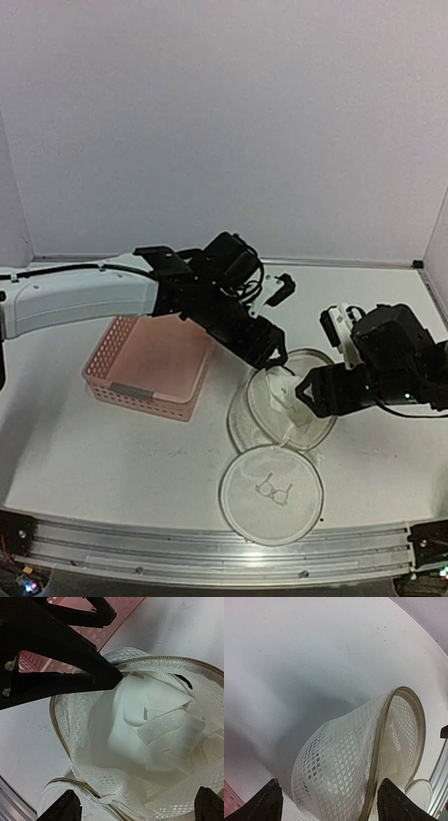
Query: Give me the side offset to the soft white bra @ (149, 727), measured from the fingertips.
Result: 1.0 centimetres right
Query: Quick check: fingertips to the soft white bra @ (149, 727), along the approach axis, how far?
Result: approximately 8.1 centimetres
